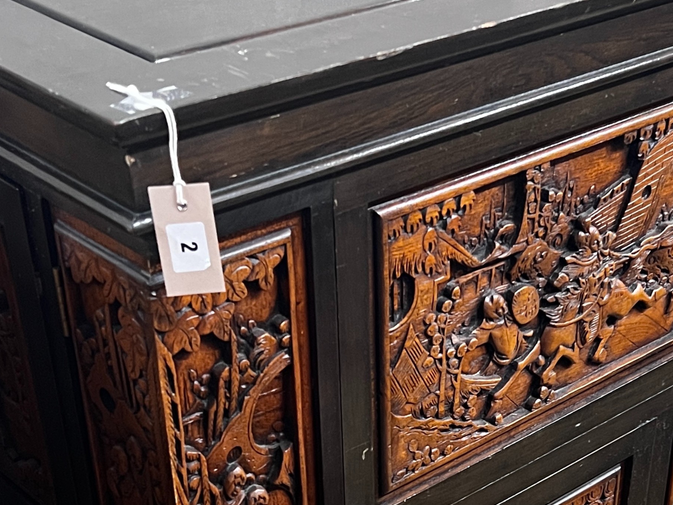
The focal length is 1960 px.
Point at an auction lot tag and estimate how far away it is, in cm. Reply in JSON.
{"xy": [187, 238], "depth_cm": 130.7}
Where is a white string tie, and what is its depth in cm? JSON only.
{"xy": [170, 130], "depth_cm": 127.2}
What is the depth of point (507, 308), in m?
1.59
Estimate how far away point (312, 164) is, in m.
1.37
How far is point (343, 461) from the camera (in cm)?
151.9
